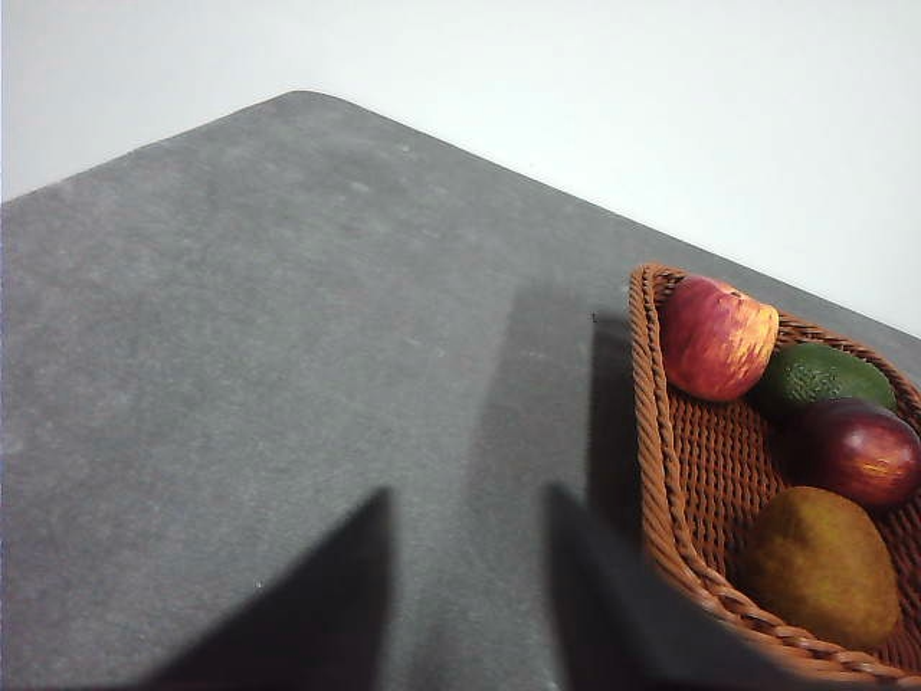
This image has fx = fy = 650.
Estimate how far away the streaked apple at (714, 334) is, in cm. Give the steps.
Actual span ≈ 6.7 cm
Edges: (686, 392), (737, 290)
Span in pixels = √((737 − 686)² + (392 − 290)²) = 114 px
Depth = focal length × actual span / span in pixels = 650 × 6.7 / 114 = 38.2 cm
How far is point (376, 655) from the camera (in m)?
0.106
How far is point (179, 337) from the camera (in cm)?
31.3
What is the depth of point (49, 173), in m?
0.790
